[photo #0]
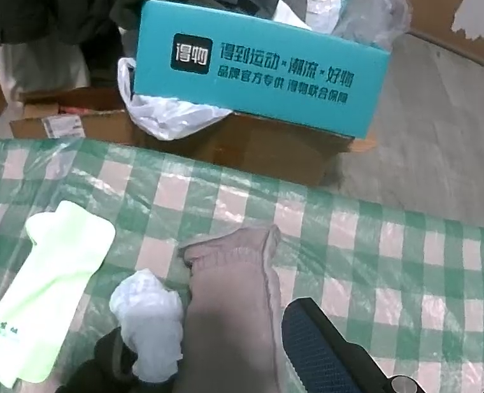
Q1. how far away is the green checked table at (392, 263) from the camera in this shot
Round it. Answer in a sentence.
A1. Looking through the camera, the green checked table at (392, 263) is about 0.39 m away.

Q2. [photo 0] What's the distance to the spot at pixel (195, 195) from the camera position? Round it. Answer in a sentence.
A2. Along the camera's viewing axis, the spot at pixel (195, 195) is 0.38 m out.

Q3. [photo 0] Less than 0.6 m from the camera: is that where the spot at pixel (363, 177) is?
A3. no

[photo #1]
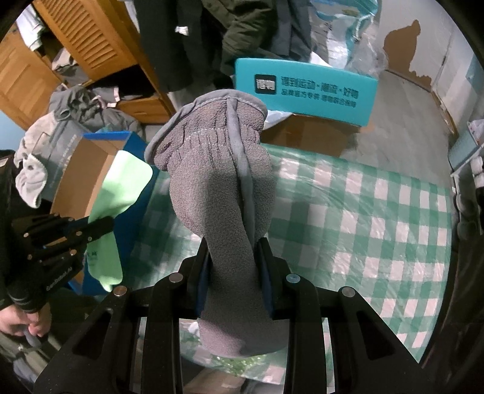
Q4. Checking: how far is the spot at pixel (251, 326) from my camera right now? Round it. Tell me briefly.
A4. The spot at pixel (251, 326) sits 0.09 m from the camera.

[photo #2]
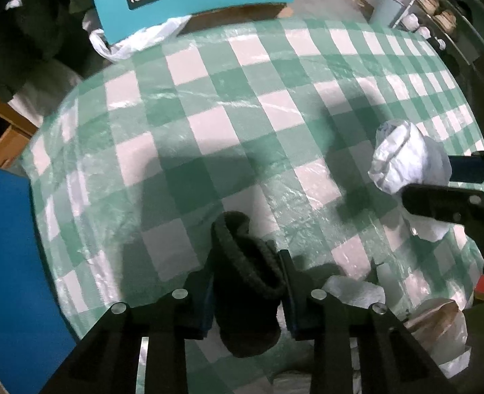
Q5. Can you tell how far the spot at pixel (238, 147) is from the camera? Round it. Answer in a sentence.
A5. Relative to the camera, the spot at pixel (238, 147) sits at a depth of 0.15 m.

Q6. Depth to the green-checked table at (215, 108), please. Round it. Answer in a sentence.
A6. The range from the camera to the green-checked table at (215, 108) is 0.15 m.

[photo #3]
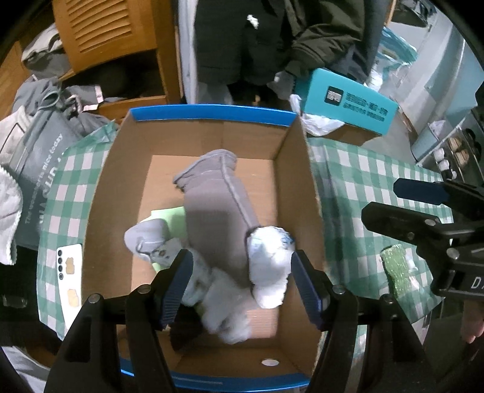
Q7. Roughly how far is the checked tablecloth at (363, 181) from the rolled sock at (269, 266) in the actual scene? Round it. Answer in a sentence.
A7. Taking depth into account, the checked tablecloth at (363, 181) and the rolled sock at (269, 266) are 0.27 m apart.

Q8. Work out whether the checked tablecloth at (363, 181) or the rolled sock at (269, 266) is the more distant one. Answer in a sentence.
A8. As for the checked tablecloth at (363, 181) and the rolled sock at (269, 266), the farther away is the checked tablecloth.

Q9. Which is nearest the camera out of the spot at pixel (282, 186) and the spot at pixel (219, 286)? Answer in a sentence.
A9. Comparing the spot at pixel (282, 186) with the spot at pixel (219, 286), the nearer to the camera is the spot at pixel (219, 286).

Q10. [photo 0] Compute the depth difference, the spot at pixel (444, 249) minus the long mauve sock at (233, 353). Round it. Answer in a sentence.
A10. The range offset of the spot at pixel (444, 249) beyond the long mauve sock at (233, 353) is 0.13 m.

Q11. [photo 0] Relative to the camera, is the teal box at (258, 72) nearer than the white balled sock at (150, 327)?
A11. no

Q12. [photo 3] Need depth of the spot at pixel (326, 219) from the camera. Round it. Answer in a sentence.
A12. Measured from the camera, the spot at pixel (326, 219) is 0.27 m away.

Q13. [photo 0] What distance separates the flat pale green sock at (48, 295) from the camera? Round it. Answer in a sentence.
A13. From the lens, the flat pale green sock at (48, 295) is about 0.29 m away.

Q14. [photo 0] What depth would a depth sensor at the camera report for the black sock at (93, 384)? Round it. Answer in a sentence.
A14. The black sock at (93, 384) has a depth from the camera of 0.25 m.

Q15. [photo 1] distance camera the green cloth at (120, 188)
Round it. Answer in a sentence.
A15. Seen from the camera, the green cloth at (120, 188) lies at a depth of 0.17 m.

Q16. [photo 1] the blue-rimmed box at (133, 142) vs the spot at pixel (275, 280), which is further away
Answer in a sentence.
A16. From the camera's viewpoint, the farther of the blue-rimmed box at (133, 142) and the spot at pixel (275, 280) is the blue-rimmed box at (133, 142).

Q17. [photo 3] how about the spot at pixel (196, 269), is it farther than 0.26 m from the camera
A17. no

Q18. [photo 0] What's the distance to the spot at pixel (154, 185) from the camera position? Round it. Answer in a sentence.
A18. From where the picture was taken, the spot at pixel (154, 185) is about 0.38 m away.

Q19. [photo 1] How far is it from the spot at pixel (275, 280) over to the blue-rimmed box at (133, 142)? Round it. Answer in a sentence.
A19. The estimated distance from the blue-rimmed box at (133, 142) to the spot at pixel (275, 280) is 0.31 m.

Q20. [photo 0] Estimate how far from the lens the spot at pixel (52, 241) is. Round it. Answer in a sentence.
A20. Seen from the camera, the spot at pixel (52, 241) lies at a depth of 0.30 m.

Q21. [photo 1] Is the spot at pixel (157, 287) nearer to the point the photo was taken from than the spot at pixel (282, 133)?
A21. yes

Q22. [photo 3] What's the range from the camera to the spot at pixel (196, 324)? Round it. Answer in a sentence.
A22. The range from the camera to the spot at pixel (196, 324) is 0.19 m.

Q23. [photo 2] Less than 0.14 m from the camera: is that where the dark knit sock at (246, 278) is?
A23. yes

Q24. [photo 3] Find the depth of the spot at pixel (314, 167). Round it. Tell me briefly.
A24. The depth of the spot at pixel (314, 167) is 0.30 m.

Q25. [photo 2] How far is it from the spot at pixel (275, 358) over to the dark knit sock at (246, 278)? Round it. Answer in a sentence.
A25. The real-world distance between the spot at pixel (275, 358) and the dark knit sock at (246, 278) is approximately 0.10 m.

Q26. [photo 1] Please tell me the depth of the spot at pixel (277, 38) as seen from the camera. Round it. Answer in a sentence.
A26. The camera sees the spot at pixel (277, 38) at a depth of 0.31 m.

